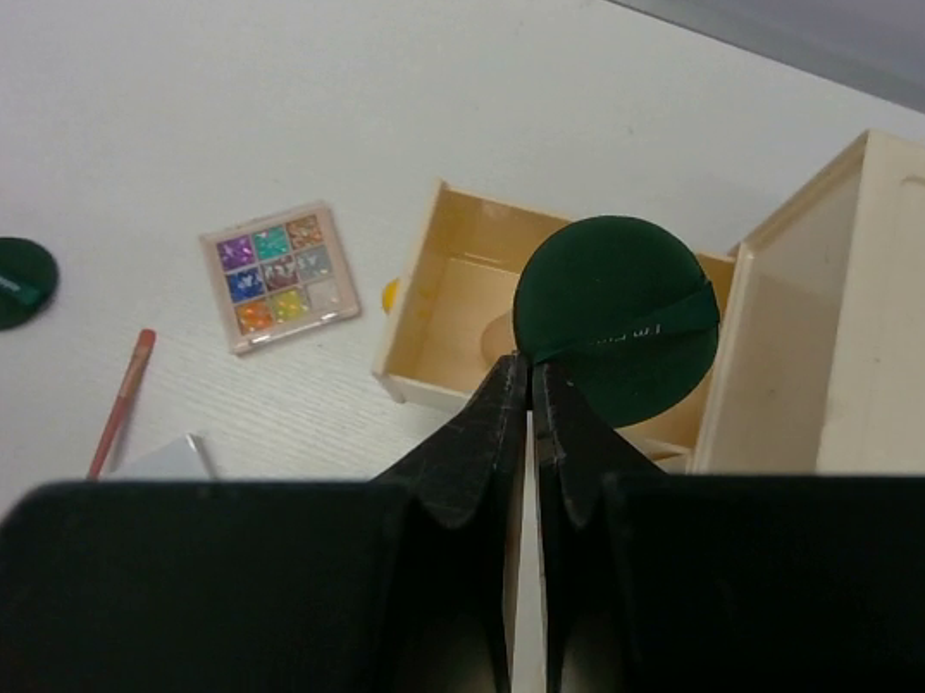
Is the 10 centimetres opening of the gripper too small for the palette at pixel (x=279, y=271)?
Options: Yes | No
Answer: No
So if the pink pencil at pixel (x=145, y=343) were to go to where the palette at pixel (x=279, y=271) is, what's that move in the camera's left/right, up/down and forward/back?
Options: right by 6.6 centimetres; down by 3.9 centimetres; forward by 1.8 centimetres | left by 6.6 centimetres; up by 3.9 centimetres; forward by 1.8 centimetres | left by 6.6 centimetres; down by 3.9 centimetres; forward by 1.8 centimetres | right by 6.6 centimetres; up by 3.9 centimetres; forward by 1.8 centimetres
Answer: right by 6.6 centimetres; up by 3.9 centimetres; forward by 1.8 centimetres
